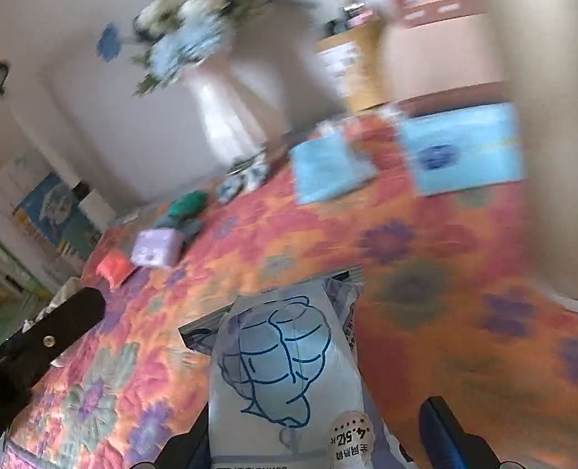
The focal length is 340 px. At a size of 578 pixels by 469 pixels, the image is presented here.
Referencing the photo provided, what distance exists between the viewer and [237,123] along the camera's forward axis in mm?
404

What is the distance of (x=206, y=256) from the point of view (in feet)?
1.066

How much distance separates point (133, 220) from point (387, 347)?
1.764 ft

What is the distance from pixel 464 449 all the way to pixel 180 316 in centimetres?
24.3

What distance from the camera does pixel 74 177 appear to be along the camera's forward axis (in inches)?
22.54

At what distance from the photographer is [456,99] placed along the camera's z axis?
0.193 meters

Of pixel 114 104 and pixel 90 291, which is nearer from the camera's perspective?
pixel 90 291

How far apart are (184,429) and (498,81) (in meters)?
0.290

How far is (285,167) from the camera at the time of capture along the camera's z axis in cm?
40.5

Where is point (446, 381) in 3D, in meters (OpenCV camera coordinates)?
(0.065, 0.058, 0.120)

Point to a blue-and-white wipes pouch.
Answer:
(286, 365)

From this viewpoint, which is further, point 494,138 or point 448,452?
point 494,138

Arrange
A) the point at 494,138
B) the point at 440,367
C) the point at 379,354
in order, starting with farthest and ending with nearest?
1. the point at 494,138
2. the point at 379,354
3. the point at 440,367

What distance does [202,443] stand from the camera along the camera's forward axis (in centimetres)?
7.5

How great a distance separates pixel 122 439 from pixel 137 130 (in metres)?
0.530

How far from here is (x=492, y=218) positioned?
17.9 cm

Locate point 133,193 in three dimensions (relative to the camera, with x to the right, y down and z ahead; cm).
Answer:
(-31.7, -9.7, 65.7)

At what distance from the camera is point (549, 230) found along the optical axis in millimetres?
111
